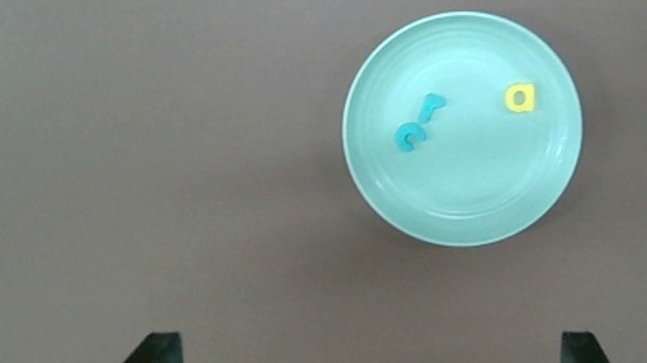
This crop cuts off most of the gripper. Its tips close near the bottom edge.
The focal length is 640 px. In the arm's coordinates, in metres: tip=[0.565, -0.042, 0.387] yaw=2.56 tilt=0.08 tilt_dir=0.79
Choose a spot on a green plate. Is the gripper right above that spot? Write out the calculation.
Green plate: at (462, 155)
Going straight down, the gripper lands at: (409, 103)
Gap right in the image: about 0.045 m
Gap up in the image: about -0.046 m
Image right, in the arm's axes = (cos(yaw), sin(yaw)) = (cos(2.56), sin(2.56)) = (-0.836, 0.549)
Image up, in the arm's axes = (-sin(yaw), cos(yaw)) = (-0.549, -0.836)
Move = gap right * image right + gap up * image up = 0.045 * (-0.836, 0.549) + (-0.046) * (-0.549, -0.836) = (-0.012, 0.063) m
New position = tip + move = (0.565, -0.042) + (-0.012, 0.063) = (0.553, 0.021) m
Length of the move = sqrt((-0.012)^2 + 0.063^2) = 0.064 m
Lined up (within 0.02 m)? 0.064 >= 0.02, so no
